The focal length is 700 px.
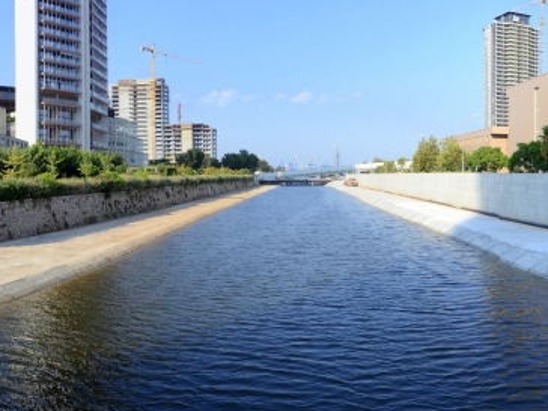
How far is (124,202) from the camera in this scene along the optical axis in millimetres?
47409

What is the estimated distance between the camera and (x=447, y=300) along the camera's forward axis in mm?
16996

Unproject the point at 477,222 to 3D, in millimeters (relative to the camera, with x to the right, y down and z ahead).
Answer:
(11347, 921, 38378)

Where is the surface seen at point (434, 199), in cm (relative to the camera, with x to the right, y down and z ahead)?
(1502, -56, 6495)

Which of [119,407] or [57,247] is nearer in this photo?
[119,407]

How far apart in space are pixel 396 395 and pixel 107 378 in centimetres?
433

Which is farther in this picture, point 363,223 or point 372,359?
point 363,223

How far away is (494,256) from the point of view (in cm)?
2592

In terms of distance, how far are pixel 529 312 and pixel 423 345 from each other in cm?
418

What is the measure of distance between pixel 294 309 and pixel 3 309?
6.56 metres

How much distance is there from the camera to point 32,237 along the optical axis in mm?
30985

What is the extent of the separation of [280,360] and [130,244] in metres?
19.6

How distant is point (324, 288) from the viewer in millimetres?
19022

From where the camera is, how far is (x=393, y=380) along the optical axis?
409 inches

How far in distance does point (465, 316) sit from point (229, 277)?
27.5 ft

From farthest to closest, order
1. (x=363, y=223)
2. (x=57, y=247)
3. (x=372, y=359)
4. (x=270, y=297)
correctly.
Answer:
(x=363, y=223) → (x=57, y=247) → (x=270, y=297) → (x=372, y=359)

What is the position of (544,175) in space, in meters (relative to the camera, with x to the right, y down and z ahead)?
(12.87, -1.44, 32.65)

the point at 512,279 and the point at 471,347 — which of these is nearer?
the point at 471,347

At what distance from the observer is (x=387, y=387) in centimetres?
1002

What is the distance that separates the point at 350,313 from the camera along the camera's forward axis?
15404mm

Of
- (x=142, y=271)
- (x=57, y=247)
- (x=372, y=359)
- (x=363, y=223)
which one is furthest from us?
(x=363, y=223)

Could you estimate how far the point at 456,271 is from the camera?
22077 millimetres

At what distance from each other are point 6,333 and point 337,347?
640 cm
